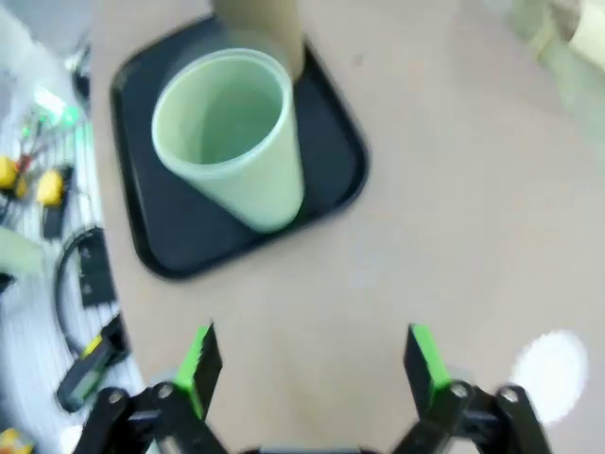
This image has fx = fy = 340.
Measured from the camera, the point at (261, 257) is 33.5 cm away.
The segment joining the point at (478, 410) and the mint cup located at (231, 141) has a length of 26.4 cm.
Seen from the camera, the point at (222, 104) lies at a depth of 23.3 cm.
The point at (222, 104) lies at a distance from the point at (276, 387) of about 25.4 cm.
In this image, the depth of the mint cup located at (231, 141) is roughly 28.1 cm.
